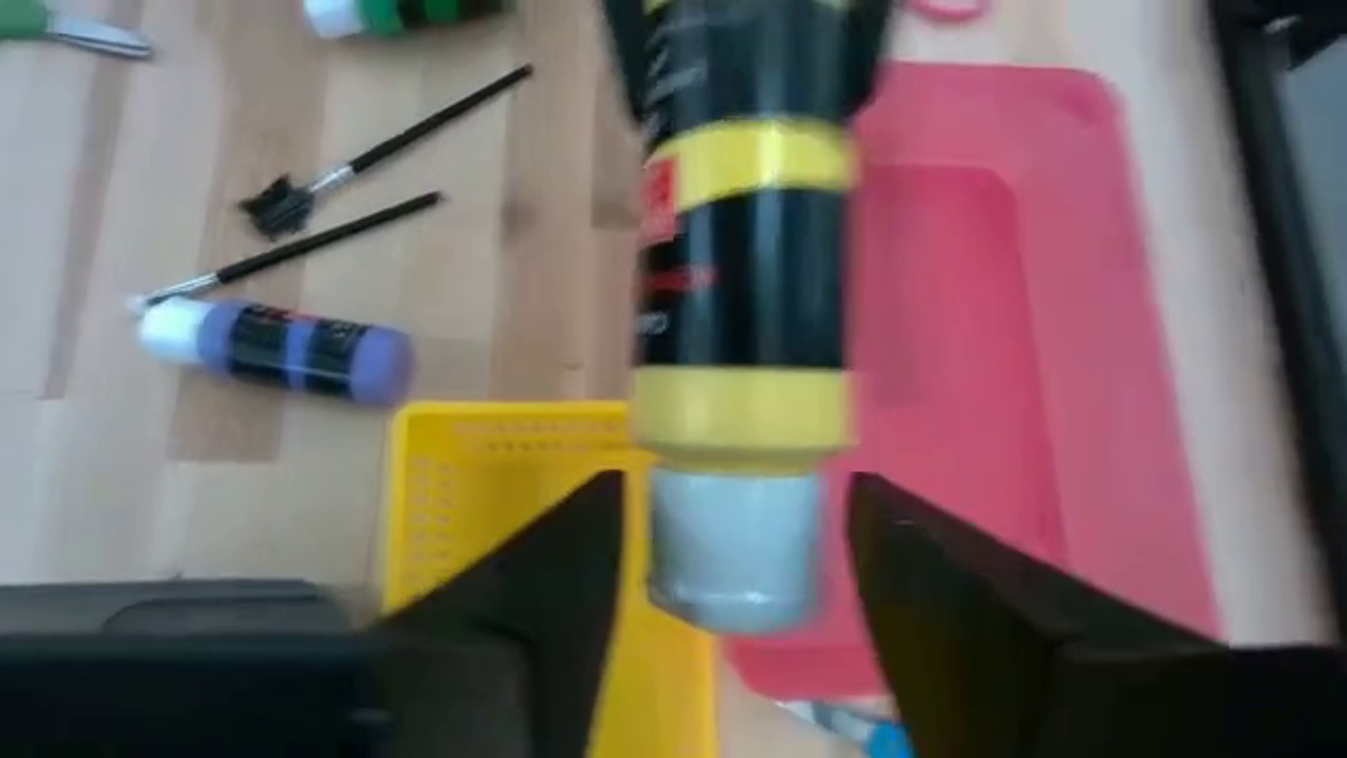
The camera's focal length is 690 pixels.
If a robot used the cap at (737, 525)'s position as its estimate of where the paint bottle at (259, 344) is, which way would that estimate be off in the image, left or right? Right.
If the gripper were lined up over the paint bottle at (259, 344) but meant to reach the cap at (737, 525), which way should it shift in the image, right or left? Right.
Scrolling through this picture from its upper end, which of the paint bottle at (259, 344) or the cap at (737, 525) do you come across first? The paint bottle.
